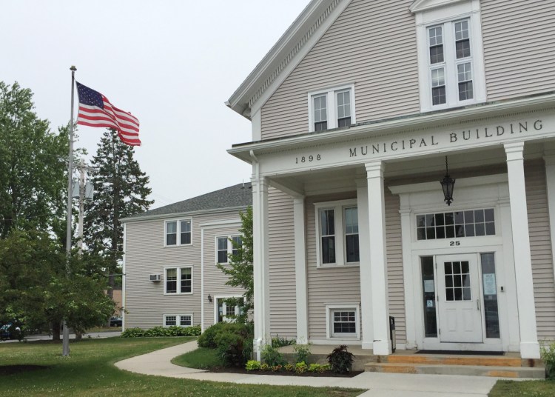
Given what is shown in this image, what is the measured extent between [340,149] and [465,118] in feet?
9.63

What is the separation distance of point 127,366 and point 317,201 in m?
6.84

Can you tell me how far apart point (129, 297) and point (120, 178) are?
2593cm

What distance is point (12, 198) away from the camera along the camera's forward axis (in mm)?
40750

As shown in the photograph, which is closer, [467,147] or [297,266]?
[467,147]

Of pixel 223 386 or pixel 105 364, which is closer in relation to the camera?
pixel 223 386

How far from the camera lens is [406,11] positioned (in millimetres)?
14578

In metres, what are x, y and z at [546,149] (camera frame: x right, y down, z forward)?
(6.03, -1.09, 12.94)

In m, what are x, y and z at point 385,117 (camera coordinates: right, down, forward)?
(2.72, -2.05, 14.59)

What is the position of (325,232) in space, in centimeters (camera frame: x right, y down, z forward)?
(132, 93, 1591)

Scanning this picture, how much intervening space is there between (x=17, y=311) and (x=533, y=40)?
13355mm

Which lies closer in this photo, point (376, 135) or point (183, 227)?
point (376, 135)

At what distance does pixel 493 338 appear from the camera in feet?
43.4

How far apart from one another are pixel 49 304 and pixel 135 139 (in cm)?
971

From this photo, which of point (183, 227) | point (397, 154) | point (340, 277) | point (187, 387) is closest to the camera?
point (187, 387)

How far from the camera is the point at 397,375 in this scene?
37.9 feet

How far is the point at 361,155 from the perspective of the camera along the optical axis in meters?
13.4

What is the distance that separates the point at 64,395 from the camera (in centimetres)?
1097

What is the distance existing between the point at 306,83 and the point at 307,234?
4.13m

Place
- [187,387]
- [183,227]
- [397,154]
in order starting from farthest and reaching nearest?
[183,227] → [397,154] → [187,387]

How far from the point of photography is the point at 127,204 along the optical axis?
195 feet

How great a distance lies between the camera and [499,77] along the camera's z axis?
529 inches

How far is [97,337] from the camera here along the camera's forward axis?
3541cm
